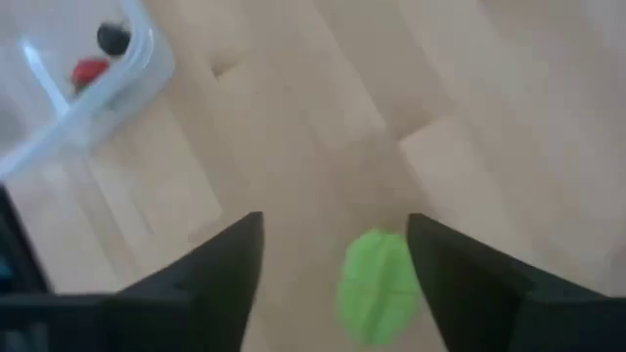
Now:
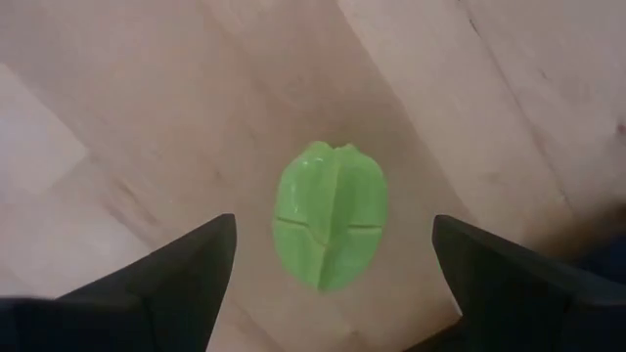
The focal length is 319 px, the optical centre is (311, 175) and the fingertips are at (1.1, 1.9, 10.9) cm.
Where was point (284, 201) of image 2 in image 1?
[348, 266]
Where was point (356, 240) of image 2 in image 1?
[395, 303]
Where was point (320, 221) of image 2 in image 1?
[371, 283]
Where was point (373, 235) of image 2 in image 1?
[408, 301]
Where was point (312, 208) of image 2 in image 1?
[367, 273]
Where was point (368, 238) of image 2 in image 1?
[404, 303]
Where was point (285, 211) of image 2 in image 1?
[348, 273]
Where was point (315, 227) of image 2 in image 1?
[367, 286]
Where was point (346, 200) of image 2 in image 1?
[390, 272]
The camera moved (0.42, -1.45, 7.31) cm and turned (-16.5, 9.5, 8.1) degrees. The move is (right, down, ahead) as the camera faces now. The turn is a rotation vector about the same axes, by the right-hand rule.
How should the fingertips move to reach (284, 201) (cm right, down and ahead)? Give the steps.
Match in image 1: (348, 266)
Lens distortion: small
Corrected for the turn = (348, 266) rotated by (16.5, -9.5, -8.1) degrees = (300, 169)
Parallax in y = 169 − 201 = -32 px
Pixels from centre = 169 − 175 = -6 px
Depth = (focal length × move down − pixels from centre × move ahead) / parallax = (319 × (-1.45) − (-6) × 7.31) / (-32) = (-462.55 − (-43.86)) / (-32) = -418.69 / (-32) = 13.1 cm
Right of the camera = (x − centre x) × depth / focal length = (284 − 311) × 13.1 / 319 = -1.1 cm
Down from the camera = (y − centre y) × depth / focal length = (201 − 175) × 13.1 / 319 = 1.1 cm
Offset = (right, down, depth) − fingertips = (-1.1, 1.1, 13.1) − (1.1, 1.9, 10.9) = (-2.2, -0.8, 2.2) cm
Between the fingers? no
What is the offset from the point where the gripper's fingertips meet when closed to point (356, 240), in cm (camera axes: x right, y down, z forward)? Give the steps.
Match in image 1: (395, 303)
Lens distortion: small
Corrected for the turn = (395, 303) rotated by (16.5, -9.5, -8.1) degrees = (346, 195)
Parallax in y = 195 − 240 = -45 px
Pixels from centre = 195 − 175 = 20 px
Depth = (focal length × move down − pixels from centre × move ahead) / parallax = (319 × (-1.45) − 20 × 7.31) / (-45) = (-462.55 − 146.2) / (-45) = -608.75 / (-45) = 13.5 cm
Right of the camera = (x − centre x) × depth / focal length = (356 − 311) × 13.5 / 319 = 1.9 cm
Down from the camera = (y − centre y) × depth / focal length = (240 − 175) × 13.5 / 319 = 2.8 cm
Offset = (right, down, depth) − fingertips = (1.9, 2.8, 13.5) − (1.1, 1.9, 10.9) = (0.8, 0.9, 2.6) cm
Between the fingers? no
